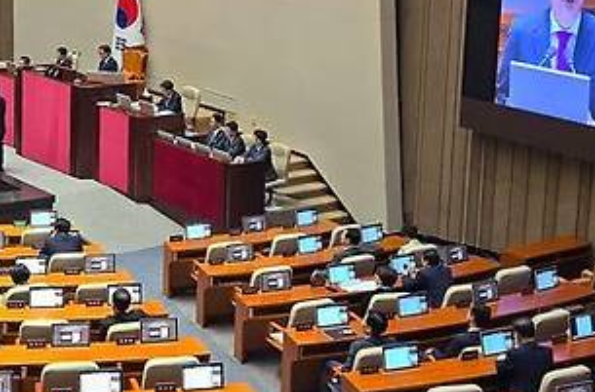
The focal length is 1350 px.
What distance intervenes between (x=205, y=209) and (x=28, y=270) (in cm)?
377

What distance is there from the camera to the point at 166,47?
816 inches

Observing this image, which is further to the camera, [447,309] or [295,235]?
[295,235]

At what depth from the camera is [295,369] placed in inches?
447

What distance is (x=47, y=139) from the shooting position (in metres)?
19.2

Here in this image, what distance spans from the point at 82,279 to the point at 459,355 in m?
3.92

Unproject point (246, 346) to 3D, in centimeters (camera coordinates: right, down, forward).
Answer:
(-47, 137, 1235)

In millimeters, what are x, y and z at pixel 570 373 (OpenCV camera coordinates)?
(1941, 1263, 9827)

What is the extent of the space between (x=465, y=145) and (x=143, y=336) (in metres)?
6.64

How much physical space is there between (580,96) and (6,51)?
13.9 m

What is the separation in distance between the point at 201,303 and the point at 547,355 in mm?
4071

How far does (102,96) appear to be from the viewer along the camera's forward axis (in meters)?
18.7

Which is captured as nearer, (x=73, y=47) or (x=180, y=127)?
(x=180, y=127)

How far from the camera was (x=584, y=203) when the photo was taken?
15.2m

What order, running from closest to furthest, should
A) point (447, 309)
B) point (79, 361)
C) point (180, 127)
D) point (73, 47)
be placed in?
point (79, 361) → point (447, 309) → point (180, 127) → point (73, 47)

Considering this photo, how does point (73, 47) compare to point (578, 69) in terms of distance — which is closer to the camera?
point (578, 69)

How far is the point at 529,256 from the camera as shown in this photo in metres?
14.5

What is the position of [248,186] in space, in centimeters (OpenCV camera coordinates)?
(-59, -12, 1624)

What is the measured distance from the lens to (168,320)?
1107 cm

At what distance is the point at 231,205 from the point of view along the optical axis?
16.2 metres

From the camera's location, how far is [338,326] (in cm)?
1154

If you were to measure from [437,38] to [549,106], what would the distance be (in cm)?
212

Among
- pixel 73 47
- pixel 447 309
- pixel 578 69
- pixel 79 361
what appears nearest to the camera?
pixel 79 361
